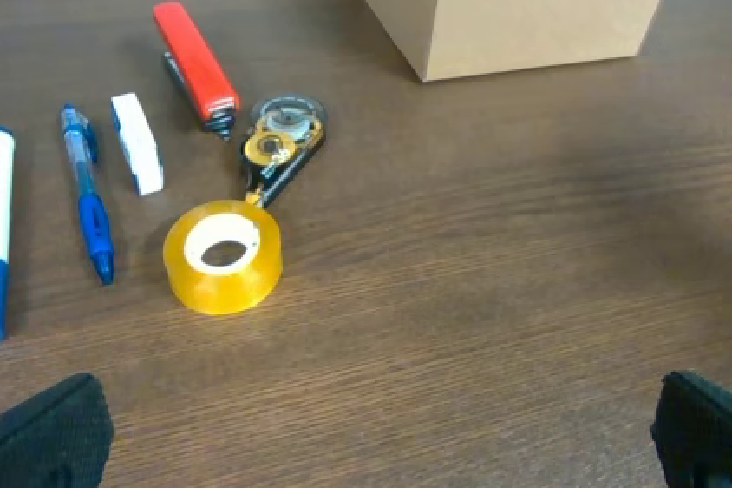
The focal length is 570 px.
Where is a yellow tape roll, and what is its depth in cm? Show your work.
Position in the image: (217, 289)
Opposite edges: (165, 260), (279, 253)
Size in pixels = √((279 - 165)² + (260 - 253)²) = 114 px
Actual size ≈ 5.1 cm
Distance = focal length × actual size / size in pixels = 570 × 5.1 / 114 = 25.5 cm
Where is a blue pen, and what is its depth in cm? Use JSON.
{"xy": [82, 148], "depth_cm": 31.2}
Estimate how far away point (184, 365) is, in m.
0.241
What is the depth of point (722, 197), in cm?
35.2
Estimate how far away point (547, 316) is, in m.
0.276
